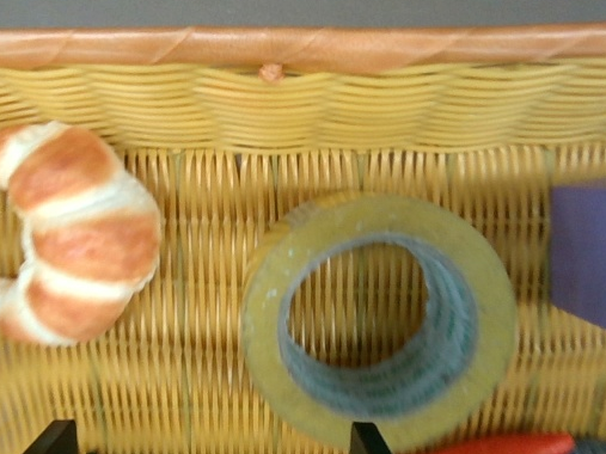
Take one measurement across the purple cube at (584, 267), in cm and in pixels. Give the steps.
True size ≈ 5.9 cm
Edge pixels: (584, 186), (584, 318)
Size in the image = 318 - 186 = 132 px
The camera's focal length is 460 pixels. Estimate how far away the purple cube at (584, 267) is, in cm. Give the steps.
Depth = focal length * true size / size in the image = 460 * 5.9 / 132 = 20.6 cm
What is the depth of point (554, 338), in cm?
23.7
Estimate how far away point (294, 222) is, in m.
0.19
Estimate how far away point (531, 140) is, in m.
0.21
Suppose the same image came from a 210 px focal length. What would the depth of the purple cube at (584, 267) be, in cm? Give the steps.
Depth = focal length * true size / size in the image = 210 * 5.9 / 132 = 9.4 cm
